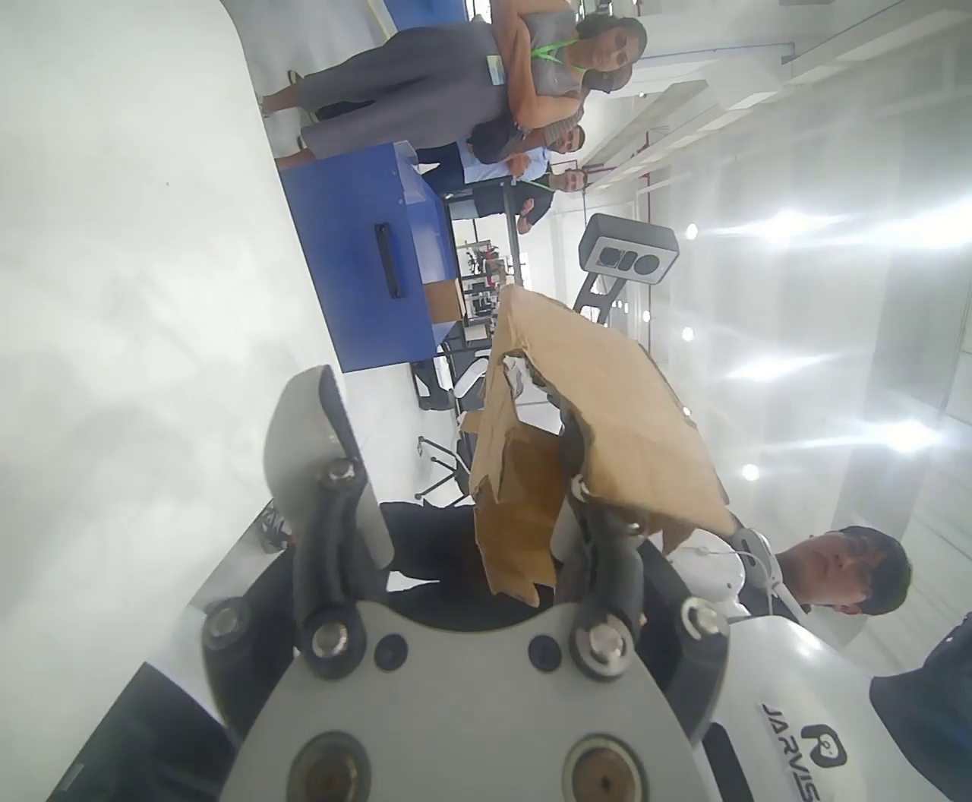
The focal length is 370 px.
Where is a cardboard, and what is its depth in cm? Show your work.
Position in the image: (443, 296)
Opposite edges: (441, 280), (449, 321)
Size in the image = √((449 - 441)² + (321 - 280)²) = 42 px
True size ≈ 8.6 cm
Distance = focal length × true size / size in the image = 370 × 8.6 / 42 = 75.8 cm
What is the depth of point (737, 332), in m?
4.920
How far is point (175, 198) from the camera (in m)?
0.338
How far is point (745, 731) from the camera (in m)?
0.278
